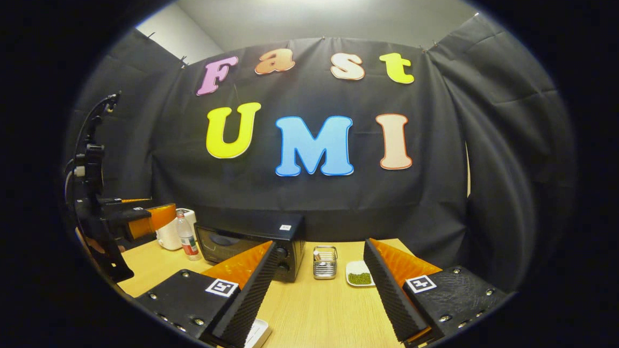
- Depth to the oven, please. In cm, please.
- About 41.8 centimetres from the camera.
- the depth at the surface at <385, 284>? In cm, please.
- The surface at <385, 284> sits about 7.9 centimetres away.
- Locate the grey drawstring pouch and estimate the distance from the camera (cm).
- This photo doesn't show any grey drawstring pouch.
